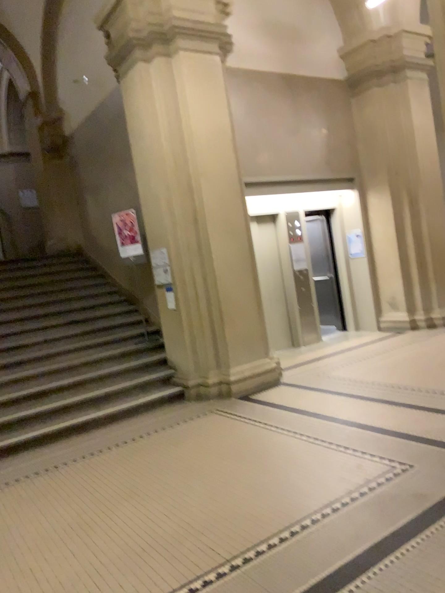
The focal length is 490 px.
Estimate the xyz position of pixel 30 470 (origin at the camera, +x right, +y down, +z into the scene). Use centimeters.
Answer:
(-164, 155, 423)

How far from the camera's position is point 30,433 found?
15.6ft

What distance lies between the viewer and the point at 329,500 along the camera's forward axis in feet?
9.62

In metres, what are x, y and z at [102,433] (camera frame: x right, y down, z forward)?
(-1.19, 1.43, 4.89)

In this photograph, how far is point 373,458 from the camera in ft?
11.2

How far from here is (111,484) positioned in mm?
3680

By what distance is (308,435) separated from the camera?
13.4ft

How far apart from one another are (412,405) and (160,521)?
8.37 feet

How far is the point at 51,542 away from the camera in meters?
2.96

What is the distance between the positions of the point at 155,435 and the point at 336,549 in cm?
248

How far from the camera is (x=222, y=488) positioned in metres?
3.30

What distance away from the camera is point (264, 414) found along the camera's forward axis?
4.80 metres

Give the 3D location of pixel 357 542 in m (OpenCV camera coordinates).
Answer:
(0.68, 1.27, 2.48)

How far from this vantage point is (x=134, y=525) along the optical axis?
3.00 meters

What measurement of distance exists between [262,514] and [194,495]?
1.83ft
